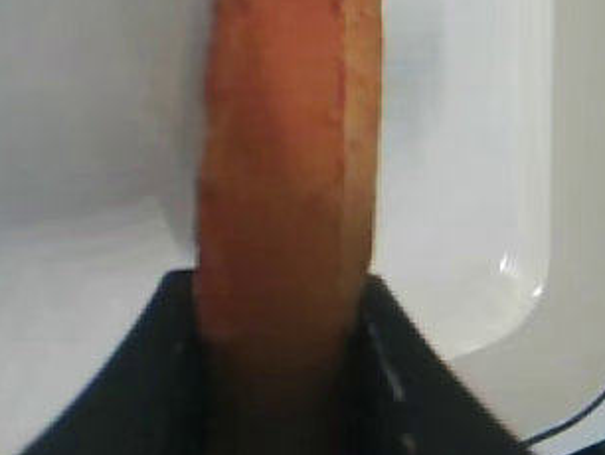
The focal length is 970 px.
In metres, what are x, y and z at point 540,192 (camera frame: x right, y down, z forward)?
(0.058, -0.009, 0.238)

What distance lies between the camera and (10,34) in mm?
165

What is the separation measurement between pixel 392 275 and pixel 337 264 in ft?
0.44

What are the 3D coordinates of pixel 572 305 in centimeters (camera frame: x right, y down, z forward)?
(6.6, 1.9, 24.6)

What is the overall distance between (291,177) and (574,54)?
14.8cm

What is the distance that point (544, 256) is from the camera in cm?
24.6

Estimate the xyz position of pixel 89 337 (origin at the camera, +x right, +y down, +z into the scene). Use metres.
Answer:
(-0.043, 0.022, 0.198)

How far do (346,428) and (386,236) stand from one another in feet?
0.40

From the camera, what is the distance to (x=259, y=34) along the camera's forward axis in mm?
90

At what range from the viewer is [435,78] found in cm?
21.1

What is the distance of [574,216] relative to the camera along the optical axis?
0.24 meters

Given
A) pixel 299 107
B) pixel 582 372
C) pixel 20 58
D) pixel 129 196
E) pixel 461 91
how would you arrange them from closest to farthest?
pixel 299 107 < pixel 20 58 < pixel 129 196 < pixel 461 91 < pixel 582 372

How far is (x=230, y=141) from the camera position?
90mm

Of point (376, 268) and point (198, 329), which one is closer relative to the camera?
point (198, 329)

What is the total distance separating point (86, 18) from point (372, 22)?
0.09 meters

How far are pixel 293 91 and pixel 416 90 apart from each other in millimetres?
125

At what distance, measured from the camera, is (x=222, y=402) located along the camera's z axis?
101 millimetres

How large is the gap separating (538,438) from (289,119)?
165 mm

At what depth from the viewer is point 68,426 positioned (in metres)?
0.08

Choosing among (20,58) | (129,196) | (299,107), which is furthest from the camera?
(129,196)

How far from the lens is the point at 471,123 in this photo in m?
0.22

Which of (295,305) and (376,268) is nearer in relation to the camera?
(295,305)

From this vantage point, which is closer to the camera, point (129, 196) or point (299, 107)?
point (299, 107)
